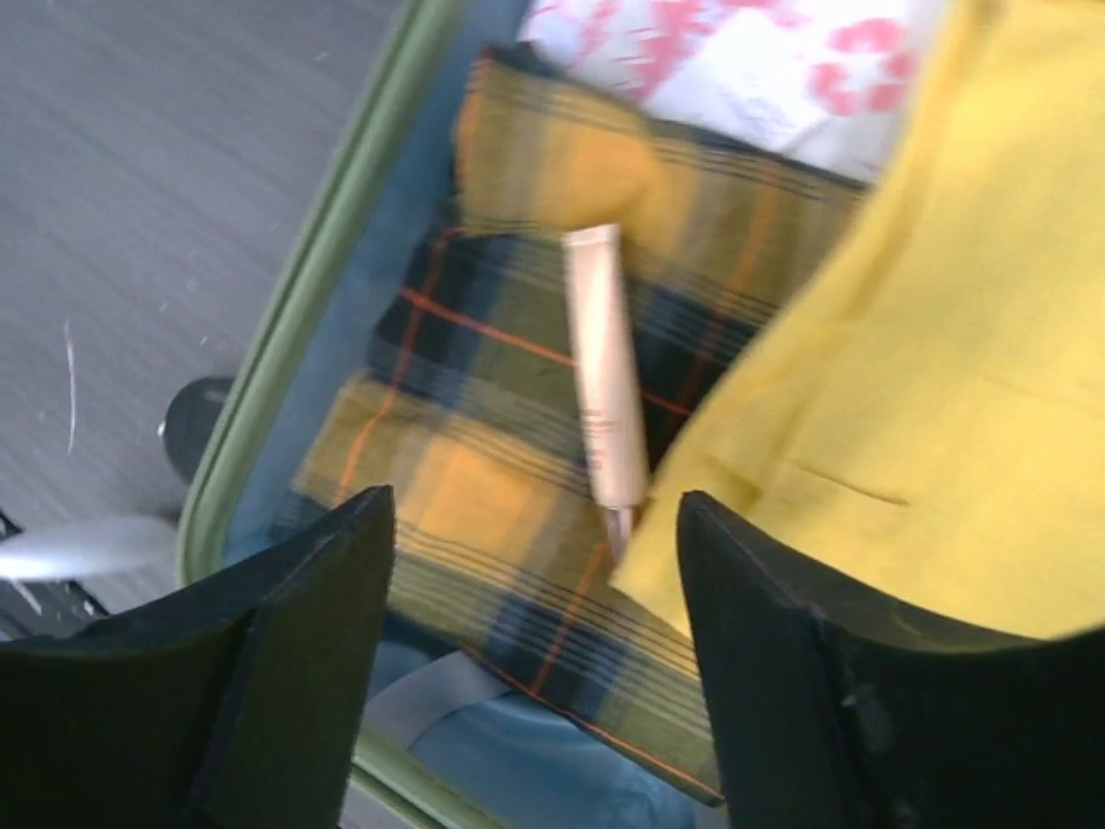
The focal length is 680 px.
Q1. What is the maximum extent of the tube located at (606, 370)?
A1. 111 mm

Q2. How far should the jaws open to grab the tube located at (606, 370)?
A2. 23 mm

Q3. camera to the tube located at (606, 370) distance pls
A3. 239 mm

